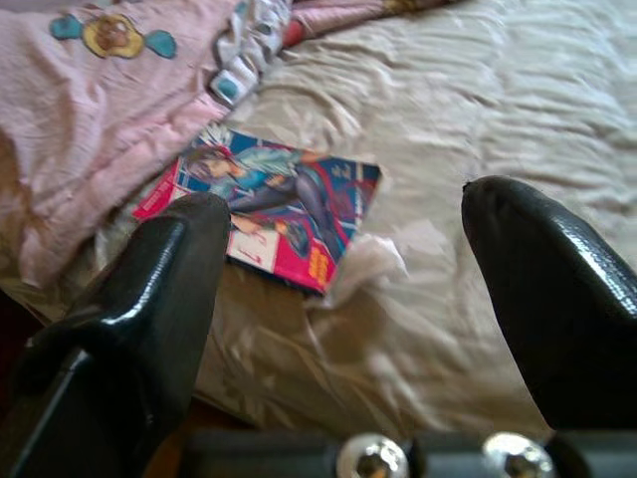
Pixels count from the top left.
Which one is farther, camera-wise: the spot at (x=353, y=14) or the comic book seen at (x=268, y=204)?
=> spot at (x=353, y=14)
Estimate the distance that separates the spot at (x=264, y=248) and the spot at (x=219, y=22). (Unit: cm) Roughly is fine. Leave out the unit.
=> 40
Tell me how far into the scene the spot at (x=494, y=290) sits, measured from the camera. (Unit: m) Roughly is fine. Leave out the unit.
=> 0.09
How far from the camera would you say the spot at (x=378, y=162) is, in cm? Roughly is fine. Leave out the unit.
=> 46
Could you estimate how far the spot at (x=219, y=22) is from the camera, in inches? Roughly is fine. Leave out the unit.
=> 23
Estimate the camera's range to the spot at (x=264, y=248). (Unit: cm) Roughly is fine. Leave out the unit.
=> 37
